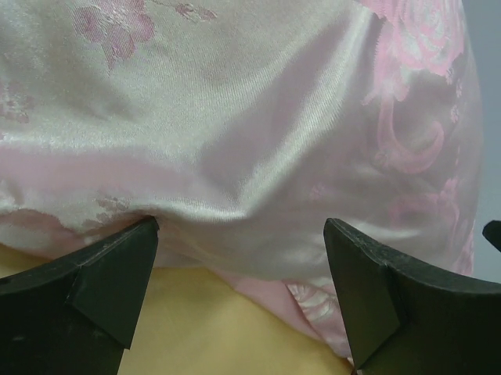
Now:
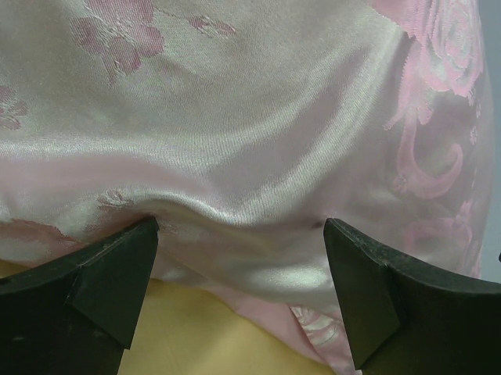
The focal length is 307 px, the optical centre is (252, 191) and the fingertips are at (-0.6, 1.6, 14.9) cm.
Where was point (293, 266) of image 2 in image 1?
[286, 243]
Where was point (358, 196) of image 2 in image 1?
[343, 171]
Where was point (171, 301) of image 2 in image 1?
[173, 281]
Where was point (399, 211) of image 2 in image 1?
[382, 185]
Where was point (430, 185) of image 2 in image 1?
[412, 161]
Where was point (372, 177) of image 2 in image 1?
[354, 152]
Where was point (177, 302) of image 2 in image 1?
[179, 282]
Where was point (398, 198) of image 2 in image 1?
[381, 172]
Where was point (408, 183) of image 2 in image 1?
[389, 158]
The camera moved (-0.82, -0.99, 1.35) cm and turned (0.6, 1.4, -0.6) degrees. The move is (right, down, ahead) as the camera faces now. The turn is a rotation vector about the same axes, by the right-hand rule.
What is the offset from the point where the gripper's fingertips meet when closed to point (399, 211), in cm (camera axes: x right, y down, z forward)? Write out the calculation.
Match in image 1: (382, 185)
Lens distortion: small
With the camera's turn undone = (382, 185) rotated by (-0.6, -1.4, 0.6) degrees = (373, 190)
Parallax in x = 373 − 399 = -26 px
Pixels from centre = 373 − 252 = 121 px
Depth = (focal length × move right − pixels from centre × move ahead) / parallax = (307 × (-0.82) − 121 × 1.35) / (-26) = (-251.74 − 163.35) / (-26) = -415.09 / (-26) = 16.0 cm
Right of the camera = (x − centre x) × depth / focal length = (399 − 252) × 16.0 / 307 = 7.7 cm
Down from the camera = (y − centre y) × depth / focal length = (211 − 191) × 16.0 / 307 = 1.0 cm
Offset = (right, down, depth) − fingertips = (7.7, 1.0, 16.0) − (-0.6, 1.6, 14.9) = (8.3, -0.6, 1.1) cm
Between the fingers? no
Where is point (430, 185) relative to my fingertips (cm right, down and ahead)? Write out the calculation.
Match in image 1: (412, 161)
Lens distortion: small
With the camera's turn undone = (412, 161) rotated by (-0.6, -1.4, 0.6) degrees = (403, 166)
Parallax in x = 403 − 430 = -27 px
Pixels from centre = 403 − 252 = 151 px
Depth = (focal length × move right − pixels from centre × move ahead) / parallax = (307 × (-0.82) − 151 × 1.35) / (-27) = (-251.74 − 203.85) / (-27) = -455.59 / (-27) = 16.9 cm
Right of the camera = (x − centre x) × depth / focal length = (430 − 252) × 16.9 / 307 = 9.8 cm
Down from the camera = (y − centre y) × depth / focal length = (185 − 191) × 16.9 / 307 = -0.3 cm
Offset = (right, down, depth) − fingertips = (9.8, -0.3, 16.9) − (-0.6, 1.6, 14.9) = (10.4, -1.9, 2.0) cm
Between the fingers? no
